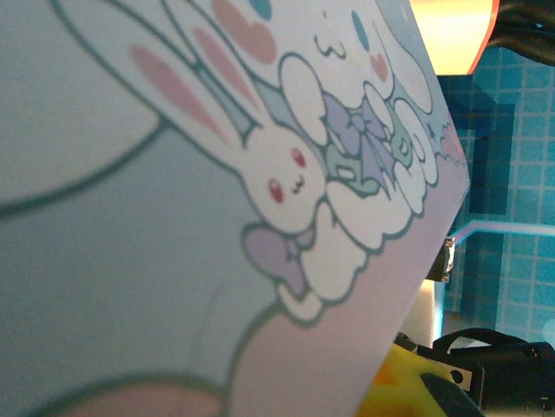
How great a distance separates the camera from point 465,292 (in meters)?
0.558

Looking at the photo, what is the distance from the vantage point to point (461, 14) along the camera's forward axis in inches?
12.40

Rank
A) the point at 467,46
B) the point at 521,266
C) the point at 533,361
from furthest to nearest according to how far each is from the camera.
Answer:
1. the point at 521,266
2. the point at 467,46
3. the point at 533,361

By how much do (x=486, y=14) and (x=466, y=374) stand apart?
309 mm

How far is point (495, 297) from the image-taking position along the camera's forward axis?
54.4cm

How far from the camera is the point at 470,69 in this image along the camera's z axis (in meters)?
0.388

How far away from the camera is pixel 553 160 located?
51.8cm

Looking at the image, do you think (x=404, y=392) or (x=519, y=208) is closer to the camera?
(x=404, y=392)

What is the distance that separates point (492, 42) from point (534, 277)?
359 mm

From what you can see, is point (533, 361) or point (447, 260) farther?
point (533, 361)

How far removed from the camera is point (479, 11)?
0.309 metres

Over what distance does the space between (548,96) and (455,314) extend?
366 mm

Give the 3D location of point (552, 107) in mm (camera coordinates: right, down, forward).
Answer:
(416, -152, 518)

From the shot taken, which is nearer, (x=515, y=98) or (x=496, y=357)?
(x=496, y=357)

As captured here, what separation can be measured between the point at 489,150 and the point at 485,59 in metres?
0.146

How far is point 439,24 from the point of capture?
1.068 feet

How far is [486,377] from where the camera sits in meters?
0.207

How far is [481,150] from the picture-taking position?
1.799ft

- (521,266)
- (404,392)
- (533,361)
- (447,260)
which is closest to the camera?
(404,392)

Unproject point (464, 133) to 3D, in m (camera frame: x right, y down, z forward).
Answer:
(0.303, -0.121, 0.557)

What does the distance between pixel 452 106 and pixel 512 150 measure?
0.114 metres

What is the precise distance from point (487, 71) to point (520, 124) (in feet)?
0.326

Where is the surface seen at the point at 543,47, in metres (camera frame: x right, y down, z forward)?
(0.280, -0.170, 0.362)
